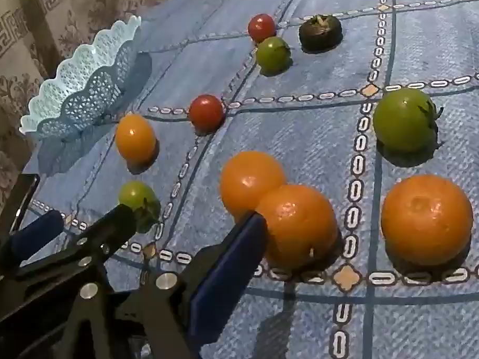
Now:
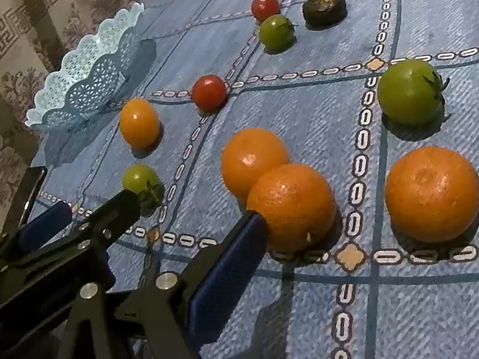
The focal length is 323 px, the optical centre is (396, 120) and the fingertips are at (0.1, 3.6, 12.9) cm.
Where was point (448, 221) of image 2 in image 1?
[441, 246]
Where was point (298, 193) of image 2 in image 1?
[299, 211]
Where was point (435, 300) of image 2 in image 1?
[428, 320]
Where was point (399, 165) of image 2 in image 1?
[394, 191]
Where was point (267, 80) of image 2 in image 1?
[263, 102]
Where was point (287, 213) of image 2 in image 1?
[289, 228]
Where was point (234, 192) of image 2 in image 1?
[232, 212]
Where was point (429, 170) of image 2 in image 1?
[424, 197]
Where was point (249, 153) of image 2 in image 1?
[248, 175]
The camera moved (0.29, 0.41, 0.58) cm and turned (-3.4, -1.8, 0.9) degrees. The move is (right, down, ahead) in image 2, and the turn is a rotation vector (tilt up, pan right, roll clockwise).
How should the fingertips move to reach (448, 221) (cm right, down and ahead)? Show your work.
Same point in image 1: (441, 246)
Lens distortion: small
Without the rotation = (441, 246) rotated by (3.4, 1.8, -0.9) degrees = (452, 224)
Disparity in x = 452 - 448 = 4 px, too small to triangulate
Depth by eye ≈ 11.0 cm
Right of the camera ≈ 1.9 cm
Down from the camera ≈ 3.6 cm
Offset = (right, down, depth) - fingertips = (1.9, 3.6, 11.0) - (0.1, 3.6, 12.9) = (1.8, 0.0, -1.9) cm
Between the fingers? yes
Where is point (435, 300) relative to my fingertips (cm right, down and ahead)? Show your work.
Same point in image 1: (428, 320)
Lens distortion: too large to triangulate
Depth by eye ≈ 11.0 cm
Right of the camera ≈ 1.5 cm
Down from the camera ≈ 7.0 cm
Offset = (right, down, depth) - fingertips = (1.5, 7.0, 11.0) - (0.1, 3.6, 12.9) = (1.4, 3.4, -1.9) cm
Between the fingers? no
